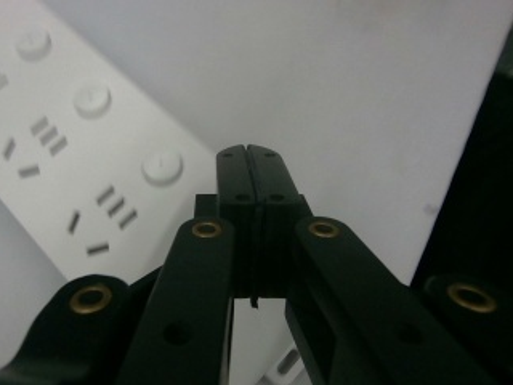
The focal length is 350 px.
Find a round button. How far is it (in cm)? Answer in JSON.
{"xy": [162, 164], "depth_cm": 13.0}
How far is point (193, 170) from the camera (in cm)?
13.1
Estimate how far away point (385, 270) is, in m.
0.064
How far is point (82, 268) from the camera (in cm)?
11.9
